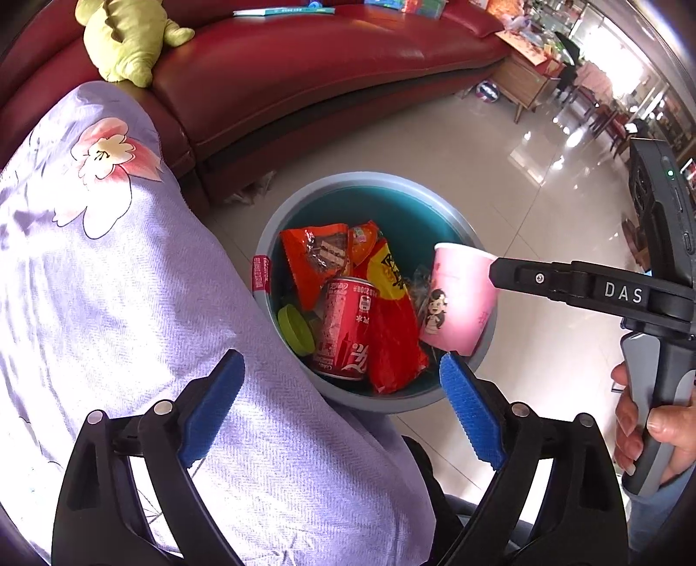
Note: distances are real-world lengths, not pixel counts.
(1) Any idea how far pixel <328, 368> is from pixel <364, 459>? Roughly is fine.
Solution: 110 millimeters
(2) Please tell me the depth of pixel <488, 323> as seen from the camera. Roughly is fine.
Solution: 223 millimeters
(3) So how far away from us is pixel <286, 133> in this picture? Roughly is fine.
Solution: 534 millimeters
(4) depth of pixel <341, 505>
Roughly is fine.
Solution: 107 millimeters
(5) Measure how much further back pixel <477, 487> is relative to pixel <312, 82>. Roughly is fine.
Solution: 89 millimeters
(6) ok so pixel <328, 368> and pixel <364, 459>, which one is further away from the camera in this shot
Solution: Pixel <328, 368>
